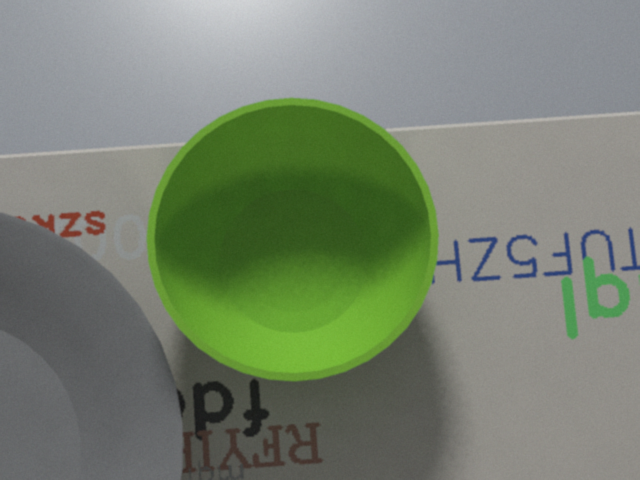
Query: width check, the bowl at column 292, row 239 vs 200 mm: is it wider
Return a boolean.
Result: false
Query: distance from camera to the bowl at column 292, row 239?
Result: 664 mm
